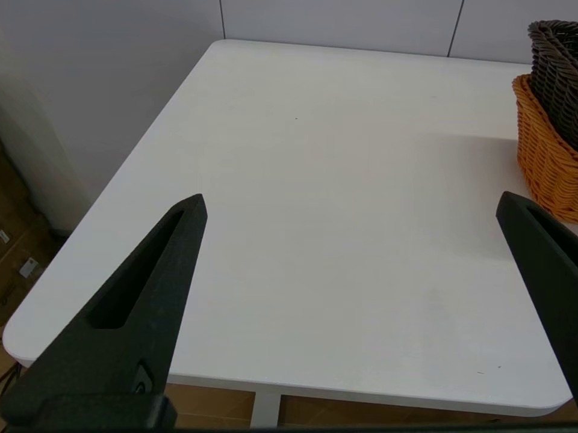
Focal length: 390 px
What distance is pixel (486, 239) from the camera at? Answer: 14.4 in.
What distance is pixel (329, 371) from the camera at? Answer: 10.8 in.
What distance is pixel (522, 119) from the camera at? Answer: 16.7 in.
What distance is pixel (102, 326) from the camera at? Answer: 3.1 in.
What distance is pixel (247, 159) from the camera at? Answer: 17.8 in.
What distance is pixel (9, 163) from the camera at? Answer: 38.7 in.
